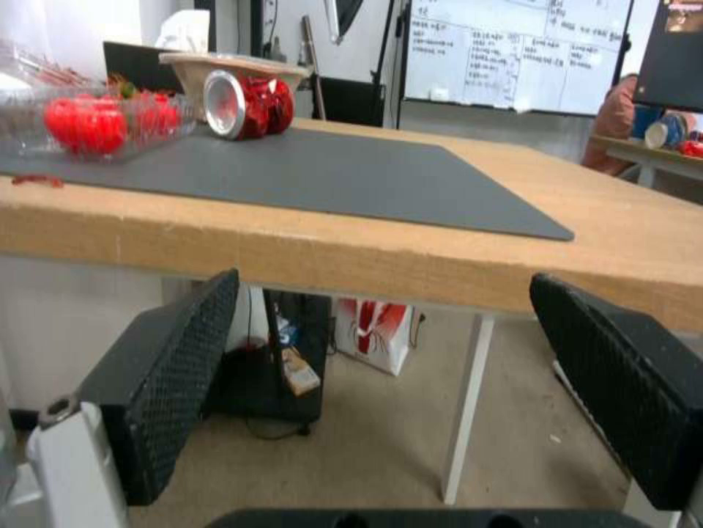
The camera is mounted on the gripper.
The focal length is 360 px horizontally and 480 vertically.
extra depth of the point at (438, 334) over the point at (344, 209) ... 1542 millimeters
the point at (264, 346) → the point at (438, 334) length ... 860 millimeters
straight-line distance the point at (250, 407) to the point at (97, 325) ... 458 millimeters
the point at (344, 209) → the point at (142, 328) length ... 149 millimeters
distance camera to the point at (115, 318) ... 959 millimeters
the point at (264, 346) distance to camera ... 1353 millimeters
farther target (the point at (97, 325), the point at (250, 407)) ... the point at (250, 407)
